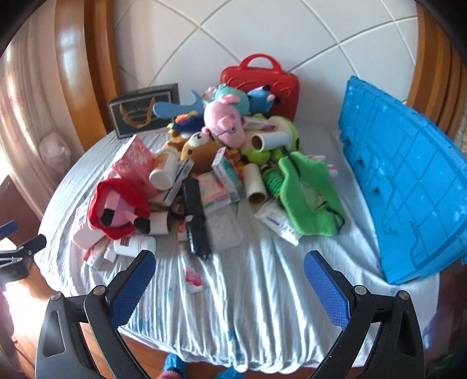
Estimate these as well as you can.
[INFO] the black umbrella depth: 32 centimeters
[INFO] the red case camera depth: 52 centimeters
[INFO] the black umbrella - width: 4 centimeters
